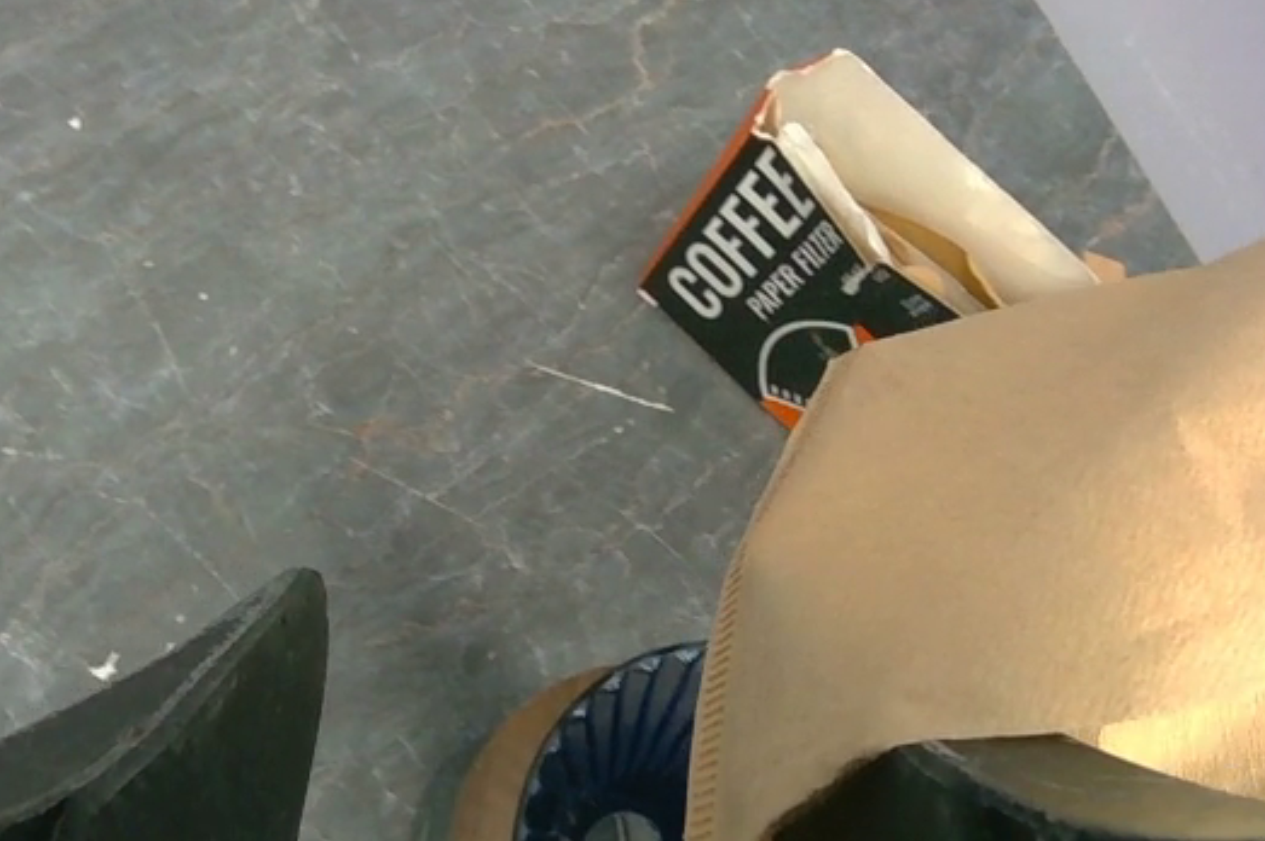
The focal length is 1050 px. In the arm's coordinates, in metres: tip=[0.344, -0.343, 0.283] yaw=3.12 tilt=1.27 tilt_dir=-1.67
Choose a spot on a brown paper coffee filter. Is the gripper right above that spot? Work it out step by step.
Brown paper coffee filter: pixel (1142, 496)
Going straight down, the gripper lands at: (360, 771)
Offset right in the image ≈ 0.049 m
Offset up in the image ≈ -0.003 m
Image right, in the arm's axes = (cos(yaw), sin(yaw)) = (cos(3.12), sin(3.12)) = (-1.000, 0.022)
Image up, in the arm's axes = (-sin(yaw), cos(yaw)) = (-0.022, -1.000)
Move = offset right × image right + offset up × image up = 0.049 × (-1.000, 0.022) + (-0.003) × (-0.022, -1.000) = (-0.049, 0.004) m
Target = tip + move = (0.344, -0.343) + (-0.049, 0.004) = (0.295, -0.339) m
Length of the move = √((-0.049)² + 0.004²) = 0.049 m
Lined up (within 0.02 m)? 0.049 ≥ 0.02, so no
